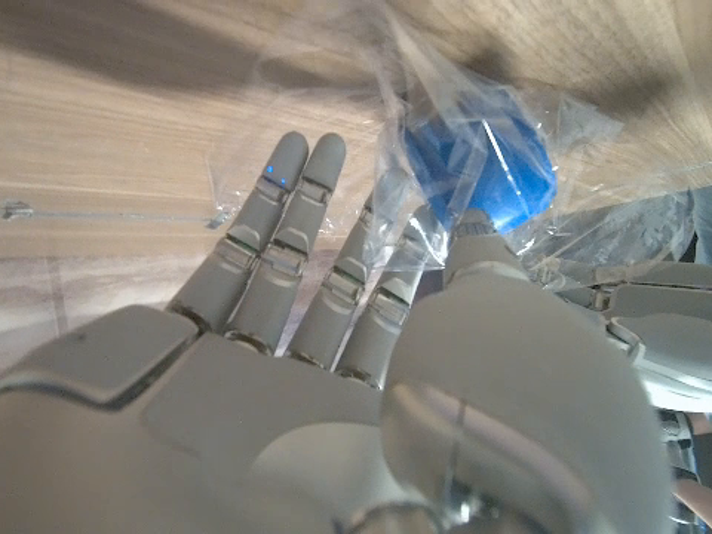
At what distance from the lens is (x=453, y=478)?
0.171 ft

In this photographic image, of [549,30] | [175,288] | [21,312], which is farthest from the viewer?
[175,288]

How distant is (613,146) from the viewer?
0.305 meters

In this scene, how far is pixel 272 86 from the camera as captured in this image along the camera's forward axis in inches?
5.64

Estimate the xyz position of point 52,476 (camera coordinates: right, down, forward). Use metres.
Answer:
(-0.045, 0.029, 0.044)

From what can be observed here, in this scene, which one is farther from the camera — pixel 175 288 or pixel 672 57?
pixel 175 288

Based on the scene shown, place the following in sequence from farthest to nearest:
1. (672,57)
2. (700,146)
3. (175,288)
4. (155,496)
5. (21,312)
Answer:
1. (175,288)
2. (21,312)
3. (700,146)
4. (672,57)
5. (155,496)

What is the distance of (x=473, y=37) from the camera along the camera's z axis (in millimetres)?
139

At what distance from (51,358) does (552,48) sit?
19.9 cm

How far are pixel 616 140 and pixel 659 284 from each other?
0.113m

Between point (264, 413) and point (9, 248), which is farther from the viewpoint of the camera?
point (9, 248)

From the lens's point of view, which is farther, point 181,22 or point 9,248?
point 9,248

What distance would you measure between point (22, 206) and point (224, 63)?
24.6 cm

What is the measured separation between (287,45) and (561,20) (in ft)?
0.344

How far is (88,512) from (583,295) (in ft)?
0.955

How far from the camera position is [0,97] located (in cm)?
12.0

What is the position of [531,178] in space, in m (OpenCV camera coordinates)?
(0.071, -0.033, 0.145)

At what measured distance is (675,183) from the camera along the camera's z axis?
0.511 m

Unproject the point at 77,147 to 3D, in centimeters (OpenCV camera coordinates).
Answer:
(-15.3, -6.1, 16.7)

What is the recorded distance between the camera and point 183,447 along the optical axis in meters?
0.053

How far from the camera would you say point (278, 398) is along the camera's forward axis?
0.066 metres

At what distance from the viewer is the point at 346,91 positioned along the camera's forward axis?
0.467 feet

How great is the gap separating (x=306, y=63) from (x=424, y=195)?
0.225ft
